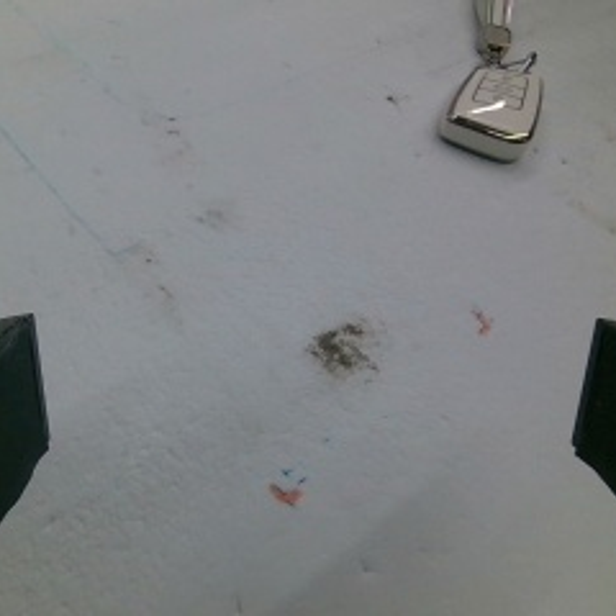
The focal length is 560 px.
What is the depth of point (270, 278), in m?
0.206
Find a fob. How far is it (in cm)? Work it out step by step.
Pixel: (491, 121)
Edges: (456, 97), (534, 123)
Size in pixels = sqrt((534 - 456)^2 + (123 - 97)^2) = 82 px
Real size: about 3.8 cm
Depth = focal length * real size / size in pixels = 560 * 3.8 / 82 = 26.0 cm
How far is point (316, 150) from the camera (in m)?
0.254
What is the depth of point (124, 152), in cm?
23.8
